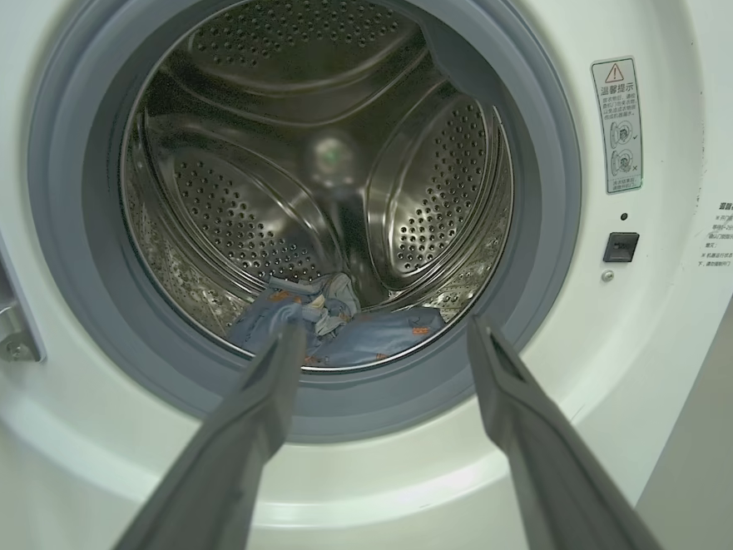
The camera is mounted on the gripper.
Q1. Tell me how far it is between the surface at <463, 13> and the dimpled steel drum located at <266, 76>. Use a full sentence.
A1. The real-world distance between the surface at <463, 13> and the dimpled steel drum located at <266, 76> is approximately 340 mm.

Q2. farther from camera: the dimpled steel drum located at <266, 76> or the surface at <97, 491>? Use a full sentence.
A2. Of the pair the dimpled steel drum located at <266, 76> and the surface at <97, 491>, the one farther out is the dimpled steel drum located at <266, 76>.

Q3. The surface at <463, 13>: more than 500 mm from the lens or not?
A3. no

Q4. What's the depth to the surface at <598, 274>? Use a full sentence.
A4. The distance from the camera to the surface at <598, 274> is 277 mm.

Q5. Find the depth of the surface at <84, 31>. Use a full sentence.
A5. The estimated depth of the surface at <84, 31> from the camera is 187 mm.

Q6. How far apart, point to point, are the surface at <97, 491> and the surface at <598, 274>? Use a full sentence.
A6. The Euclidean distance from the surface at <97, 491> to the surface at <598, 274> measures 376 mm.

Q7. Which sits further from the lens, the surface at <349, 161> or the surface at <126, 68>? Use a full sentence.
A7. Between the surface at <126, 68> and the surface at <349, 161>, the one lying at greater depth is the surface at <349, 161>.

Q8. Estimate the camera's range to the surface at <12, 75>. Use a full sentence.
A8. Relative to the camera, the surface at <12, 75> sits at a depth of 194 mm.

